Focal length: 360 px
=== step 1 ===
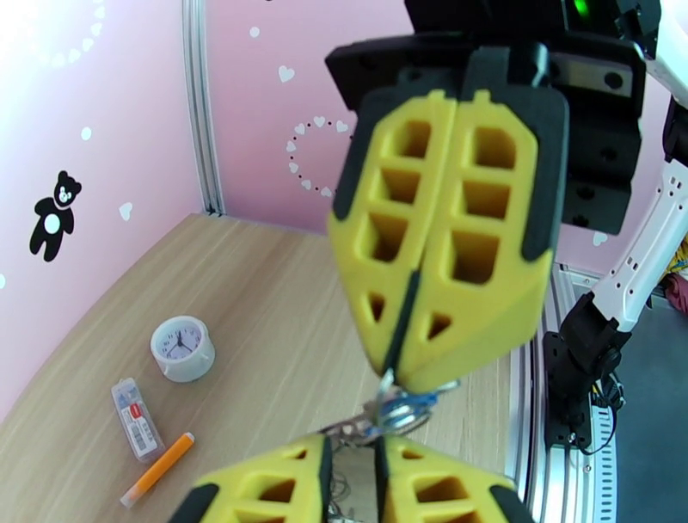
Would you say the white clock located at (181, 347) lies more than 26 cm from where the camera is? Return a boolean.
True
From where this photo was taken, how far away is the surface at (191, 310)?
The camera sees the surface at (191, 310) at a depth of 53.0 cm.
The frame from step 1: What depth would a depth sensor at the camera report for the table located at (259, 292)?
From where the picture was taken, the table located at (259, 292) is about 56.9 cm away.
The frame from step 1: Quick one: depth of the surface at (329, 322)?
In camera coordinates, the surface at (329, 322) has a depth of 52.1 cm.
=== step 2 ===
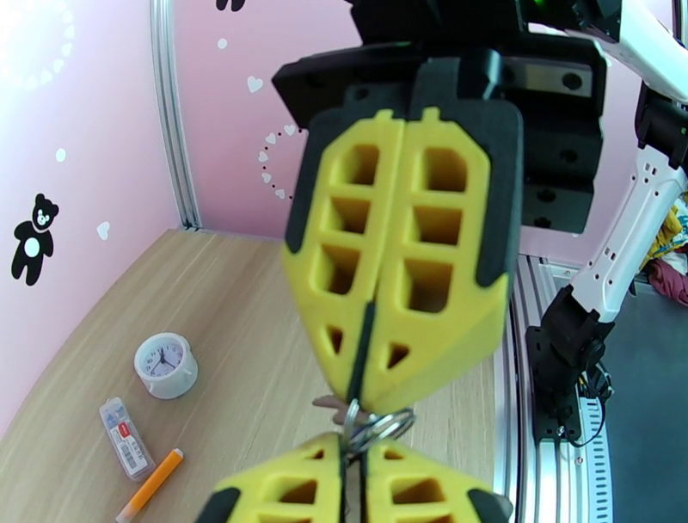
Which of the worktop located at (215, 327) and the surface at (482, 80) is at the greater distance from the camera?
Between the worktop located at (215, 327) and the surface at (482, 80), the more distant from the lens is the worktop located at (215, 327).
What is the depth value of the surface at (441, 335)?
From where the picture was taken, the surface at (441, 335) is about 6.3 cm away.
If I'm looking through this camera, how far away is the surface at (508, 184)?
The scene depth at the surface at (508, 184) is 6.2 cm.
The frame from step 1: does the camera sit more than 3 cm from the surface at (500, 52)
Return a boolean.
True
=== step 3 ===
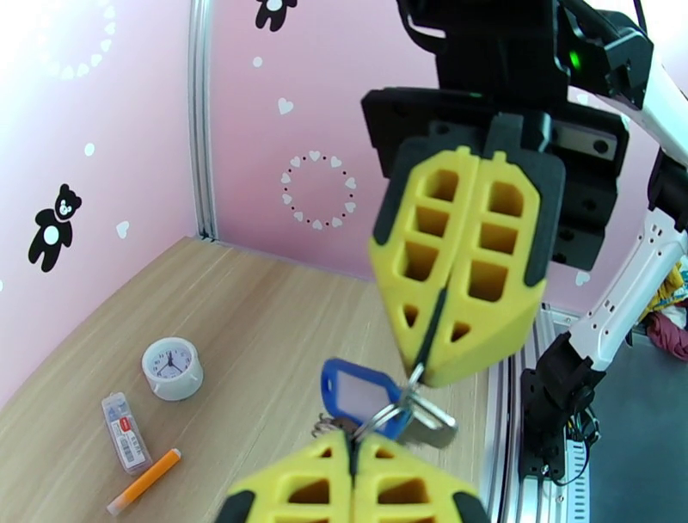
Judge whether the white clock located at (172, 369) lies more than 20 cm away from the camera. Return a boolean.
True
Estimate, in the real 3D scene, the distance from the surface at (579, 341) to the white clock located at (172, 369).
The surface at (579, 341) and the white clock located at (172, 369) are 52.5 cm apart.
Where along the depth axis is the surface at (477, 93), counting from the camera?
The estimated depth of the surface at (477, 93) from the camera is 11.3 cm.
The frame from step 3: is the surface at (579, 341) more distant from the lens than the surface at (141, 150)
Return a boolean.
False
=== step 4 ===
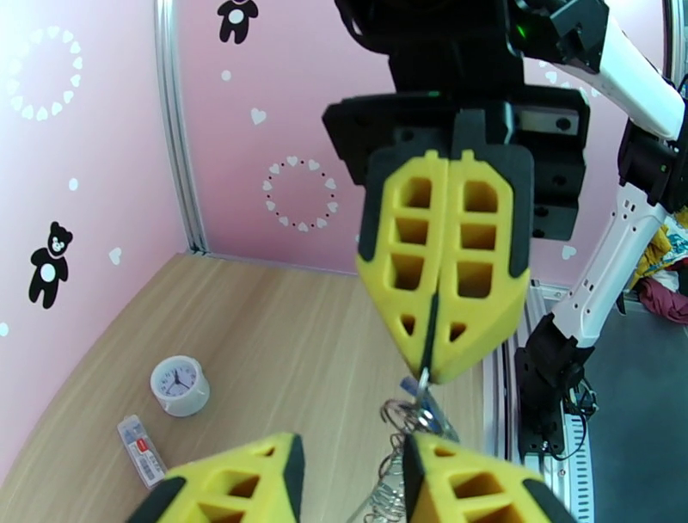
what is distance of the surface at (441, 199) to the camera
From where the picture was taken, the surface at (441, 199) is about 9.9 cm away.
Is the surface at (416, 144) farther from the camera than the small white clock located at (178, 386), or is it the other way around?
Between the small white clock located at (178, 386) and the surface at (416, 144), the one that lies farther from the camera is the small white clock located at (178, 386).
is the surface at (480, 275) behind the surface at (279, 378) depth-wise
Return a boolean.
False
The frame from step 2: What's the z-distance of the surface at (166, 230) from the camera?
From the look of it, the surface at (166, 230) is 75.4 cm from the camera.
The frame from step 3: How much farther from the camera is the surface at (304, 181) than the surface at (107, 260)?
How much farther the surface at (304, 181) is than the surface at (107, 260) from the camera: 15.5 cm.
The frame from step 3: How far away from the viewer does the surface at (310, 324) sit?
The surface at (310, 324) lies at roughly 58.4 cm from the camera.
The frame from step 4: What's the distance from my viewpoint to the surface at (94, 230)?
The surface at (94, 230) lies at roughly 54.7 cm from the camera.
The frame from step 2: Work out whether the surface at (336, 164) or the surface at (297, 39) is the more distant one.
Of the surface at (336, 164) and the surface at (297, 39), the one with the larger depth is the surface at (297, 39).
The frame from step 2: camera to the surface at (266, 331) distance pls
The range from the camera to the surface at (266, 331) is 51.6 cm.
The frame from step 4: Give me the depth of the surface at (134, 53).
The estimated depth of the surface at (134, 53) from the camera is 52.8 cm.
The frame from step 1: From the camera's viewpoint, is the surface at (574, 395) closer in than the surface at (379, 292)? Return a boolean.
False
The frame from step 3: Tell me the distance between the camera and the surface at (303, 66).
The surface at (303, 66) appears at a camera distance of 60.7 cm.
